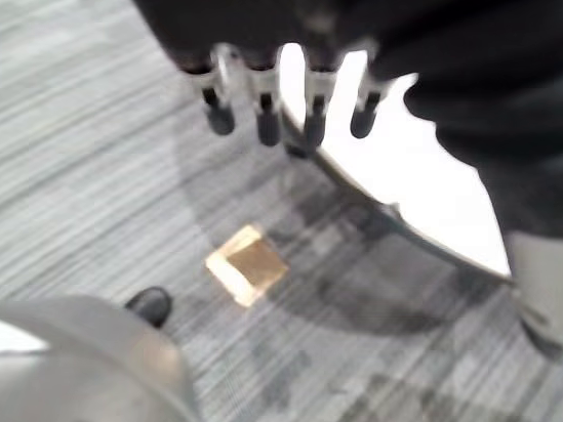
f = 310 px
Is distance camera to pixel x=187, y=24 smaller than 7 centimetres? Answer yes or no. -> no
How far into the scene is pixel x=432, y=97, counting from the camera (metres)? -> About 0.080 metres from the camera.
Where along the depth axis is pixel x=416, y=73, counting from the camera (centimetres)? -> The camera is 6.6 centimetres from pixel x=416, y=73.
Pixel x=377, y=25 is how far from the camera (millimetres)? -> 63 millimetres, roughly.
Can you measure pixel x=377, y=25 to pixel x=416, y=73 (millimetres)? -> About 13 millimetres.
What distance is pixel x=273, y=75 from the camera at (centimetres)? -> 11.3 centimetres.
